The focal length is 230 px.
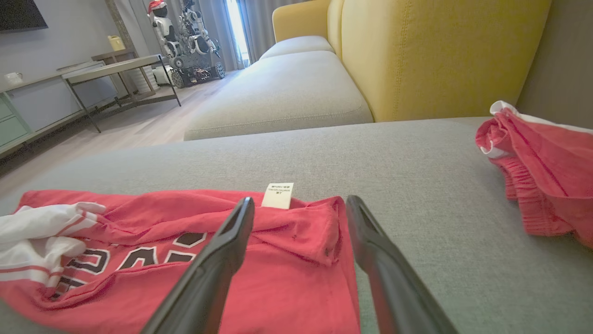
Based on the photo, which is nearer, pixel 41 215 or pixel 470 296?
pixel 470 296

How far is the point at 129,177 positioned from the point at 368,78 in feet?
2.179

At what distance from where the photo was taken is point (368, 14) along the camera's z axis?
65.3 centimetres

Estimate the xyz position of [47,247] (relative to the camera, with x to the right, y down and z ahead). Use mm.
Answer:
(-255, 63, 220)

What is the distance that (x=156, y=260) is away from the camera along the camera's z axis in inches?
8.51

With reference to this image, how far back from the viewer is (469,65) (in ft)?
1.537

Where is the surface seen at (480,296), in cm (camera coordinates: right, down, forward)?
(13.4, 8.1, 16.1)

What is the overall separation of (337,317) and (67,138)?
9.140 feet

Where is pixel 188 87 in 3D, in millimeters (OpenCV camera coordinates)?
(-1438, -1300, 3008)

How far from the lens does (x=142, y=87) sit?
2.861 metres

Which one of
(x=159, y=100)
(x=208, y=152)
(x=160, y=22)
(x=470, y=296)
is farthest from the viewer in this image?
(x=160, y=22)

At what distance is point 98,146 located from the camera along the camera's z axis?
1680 millimetres

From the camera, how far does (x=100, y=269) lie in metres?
0.221

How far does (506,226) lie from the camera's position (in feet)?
0.656

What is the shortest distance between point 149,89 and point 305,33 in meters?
2.133

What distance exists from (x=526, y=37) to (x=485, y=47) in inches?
3.28

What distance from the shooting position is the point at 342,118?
0.617 metres

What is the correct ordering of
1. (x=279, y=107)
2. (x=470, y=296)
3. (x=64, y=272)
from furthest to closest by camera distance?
1. (x=279, y=107)
2. (x=64, y=272)
3. (x=470, y=296)

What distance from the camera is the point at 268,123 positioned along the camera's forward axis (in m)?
0.631

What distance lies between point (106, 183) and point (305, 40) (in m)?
2.305

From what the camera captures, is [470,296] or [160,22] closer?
[470,296]

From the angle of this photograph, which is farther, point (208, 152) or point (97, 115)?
point (97, 115)

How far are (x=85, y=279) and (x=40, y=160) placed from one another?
2.255 m
